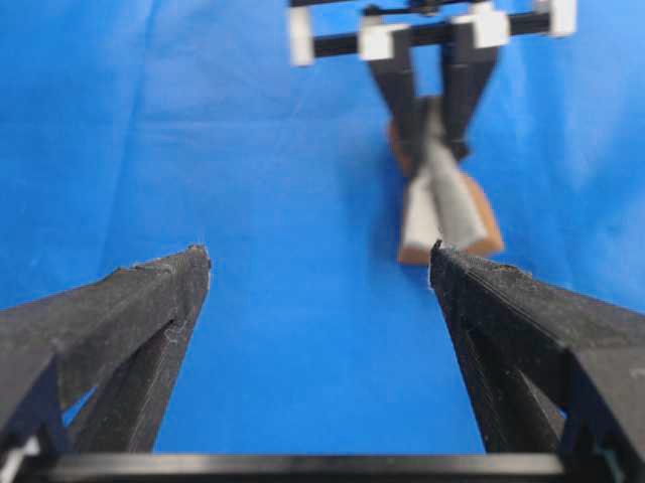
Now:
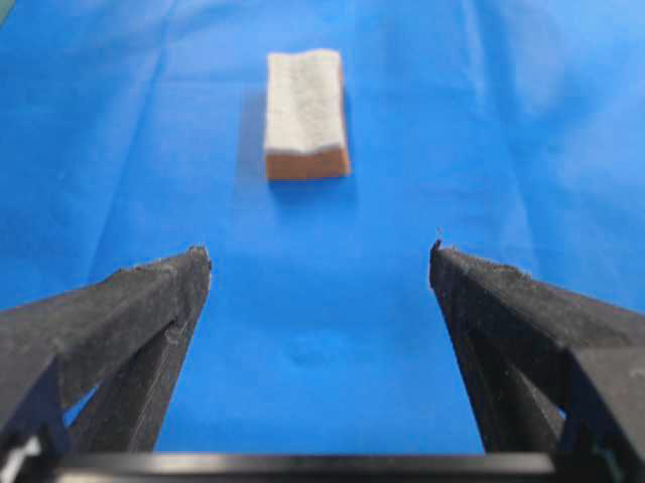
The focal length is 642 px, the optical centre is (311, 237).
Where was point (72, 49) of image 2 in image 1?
[34, 76]
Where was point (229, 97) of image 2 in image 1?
[222, 144]
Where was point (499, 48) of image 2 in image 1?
[545, 69]
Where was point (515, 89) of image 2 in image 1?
[566, 130]
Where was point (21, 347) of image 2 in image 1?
on the gripper
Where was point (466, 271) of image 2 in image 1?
on the gripper
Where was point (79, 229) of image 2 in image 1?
hidden
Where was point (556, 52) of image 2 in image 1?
[615, 75]
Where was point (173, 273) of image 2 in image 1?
on the gripper
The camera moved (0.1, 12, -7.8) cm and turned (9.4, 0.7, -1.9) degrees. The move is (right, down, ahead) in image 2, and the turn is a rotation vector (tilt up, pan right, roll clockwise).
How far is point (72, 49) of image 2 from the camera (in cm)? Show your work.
Same point in image 1: (34, 76)
Lens distortion: small
Corrected for the turn = (34, 76) rotated by (-9.4, -0.7, 1.9) degrees = (36, 175)
Shift in y = 175 − 49 = 126 px
Pixels from centre = 175 − 237 = -62 px
Depth = (focal length × move down − pixels from centre × move ahead) ÷ shift = (642 × 12 − (-62) × (-7.8)) ÷ 126 = (7704 − 483.6) ÷ 126 = 7220.4 ÷ 126 = 57.3 cm
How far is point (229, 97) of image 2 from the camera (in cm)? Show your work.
Same point in image 1: (222, 144)
Lens distortion: small
Corrected for the turn = (222, 144) rotated by (-9.4, -0.7, 1.9) degrees = (216, 247)
Shift in y = 247 − 97 = 150 px
Pixels from centre = 247 − 237 = 10 px
Depth = (focal length × move down − pixels from centre × move ahead) ÷ shift = (642 × 12 − 10 × (-7.8)) ÷ 150 = (7704 − (-78)) ÷ 150 = 7782 ÷ 150 = 51.9 cm
